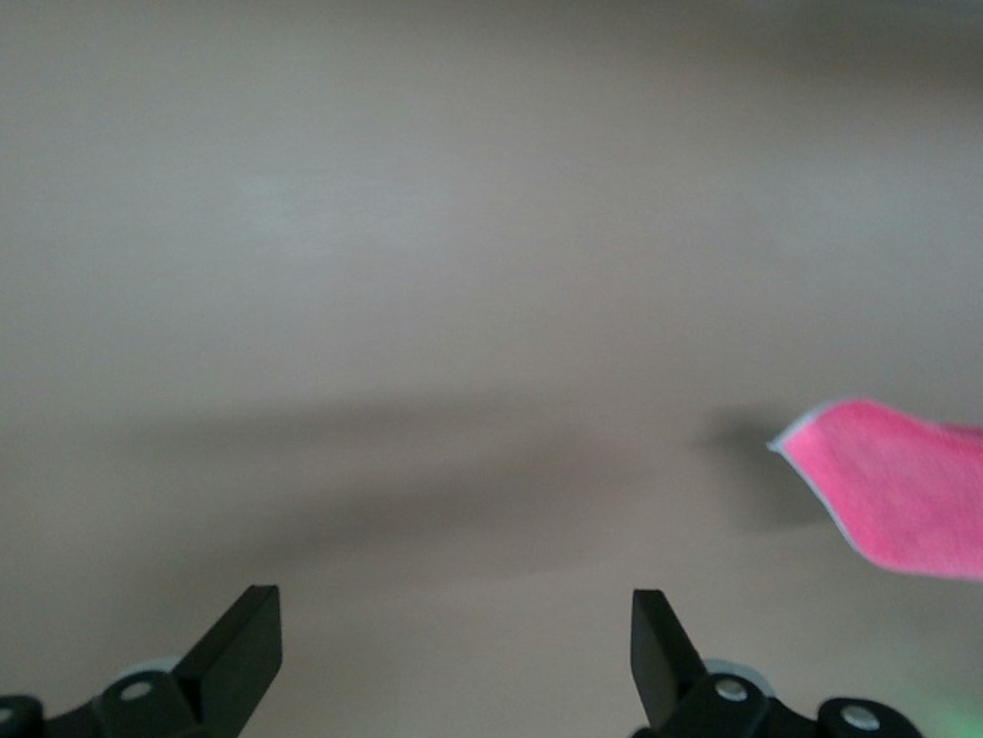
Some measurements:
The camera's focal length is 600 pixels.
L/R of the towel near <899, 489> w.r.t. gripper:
Right.
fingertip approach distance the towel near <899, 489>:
27.5 cm.
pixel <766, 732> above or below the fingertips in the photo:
Below.
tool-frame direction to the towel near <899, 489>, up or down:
Down.
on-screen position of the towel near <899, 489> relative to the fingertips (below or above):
Above.
